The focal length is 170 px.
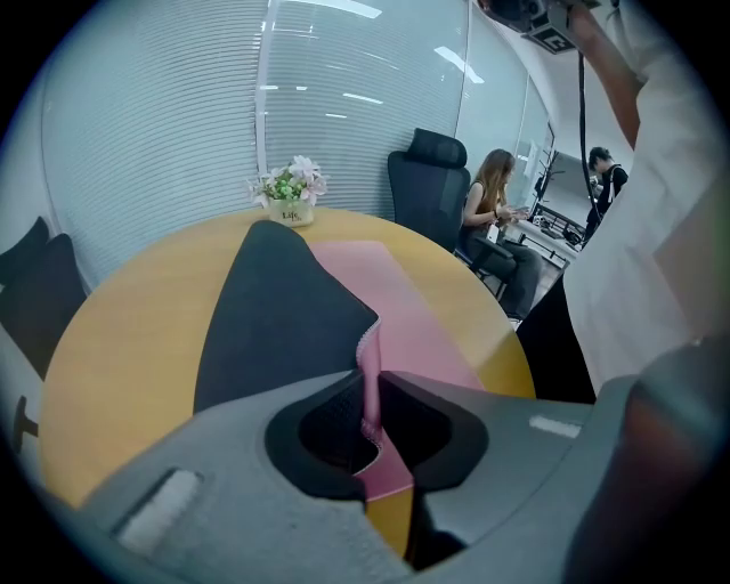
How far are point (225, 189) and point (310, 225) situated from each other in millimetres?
460

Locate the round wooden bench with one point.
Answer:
(120, 341)

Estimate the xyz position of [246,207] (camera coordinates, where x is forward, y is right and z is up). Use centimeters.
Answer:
(60.0, -51.3, 34.4)

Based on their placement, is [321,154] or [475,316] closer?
[475,316]

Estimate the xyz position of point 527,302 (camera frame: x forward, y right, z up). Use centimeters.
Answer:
(74.0, 87.2, -8.1)

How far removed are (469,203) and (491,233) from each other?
27.0 centimetres

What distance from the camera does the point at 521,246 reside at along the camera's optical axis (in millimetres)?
834

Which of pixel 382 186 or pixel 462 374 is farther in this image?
pixel 382 186

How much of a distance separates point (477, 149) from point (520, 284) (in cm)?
106.0

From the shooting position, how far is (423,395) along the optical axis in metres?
0.072

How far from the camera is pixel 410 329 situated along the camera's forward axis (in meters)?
0.201

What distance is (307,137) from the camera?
21.57 inches

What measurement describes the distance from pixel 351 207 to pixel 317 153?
1.020 ft

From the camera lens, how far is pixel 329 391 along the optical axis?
2.98 inches

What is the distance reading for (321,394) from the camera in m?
0.073

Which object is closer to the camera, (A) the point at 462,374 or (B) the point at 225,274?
(A) the point at 462,374

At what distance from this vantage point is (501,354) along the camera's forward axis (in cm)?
17.7

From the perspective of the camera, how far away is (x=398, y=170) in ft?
2.489
